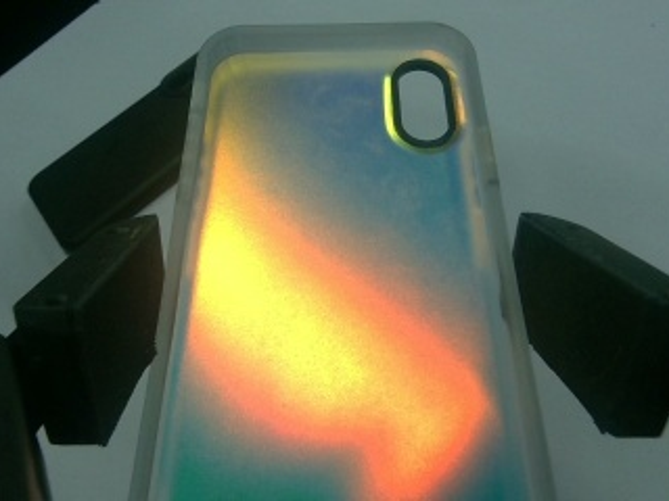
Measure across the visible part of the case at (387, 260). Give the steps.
Physical size ≈ 6.5 cm
Endpoints: (168, 260), (509, 260)
Apparent size = 509 − 168 = 341 px
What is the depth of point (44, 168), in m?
0.28
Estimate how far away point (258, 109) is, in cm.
10.1
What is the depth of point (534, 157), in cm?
20.0
